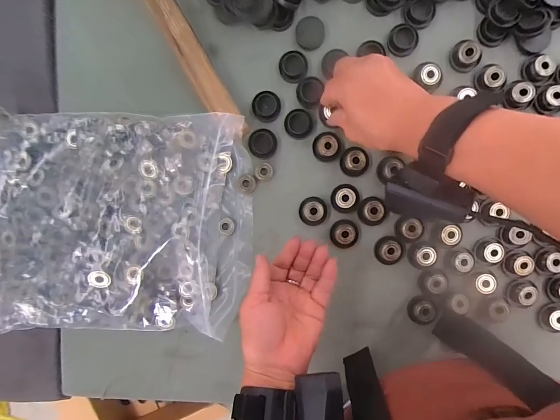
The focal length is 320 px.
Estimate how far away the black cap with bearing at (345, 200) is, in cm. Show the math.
Edges: (330, 198), (359, 198)
True span ≈ 3.2 cm
Span in the image = 359 − 330 = 29 px
Depth = focal length × true span ÷ span in the image = 320 × 3.2 ÷ 29 = 35.3 cm
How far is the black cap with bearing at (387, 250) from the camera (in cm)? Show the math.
Edges: (373, 250), (404, 250)
True span ≈ 3.4 cm
Span in the image = 404 − 373 = 31 px
Depth = focal length × true span ÷ span in the image = 320 × 3.4 ÷ 31 = 35.1 cm
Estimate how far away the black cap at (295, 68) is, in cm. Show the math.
Edges: (293, 50), (293, 83)
True span ≈ 3.7 cm
Span in the image = 83 − 50 = 33 px
Depth = focal length × true span ÷ span in the image = 320 × 3.7 ÷ 33 = 35.9 cm
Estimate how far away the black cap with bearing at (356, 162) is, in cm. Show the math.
Edges: (354, 146), (354, 177)
True span ≈ 3.4 cm
Span in the image = 177 − 146 = 31 px
Depth = focal length × true span ÷ span in the image = 320 × 3.4 ÷ 31 = 35.1 cm
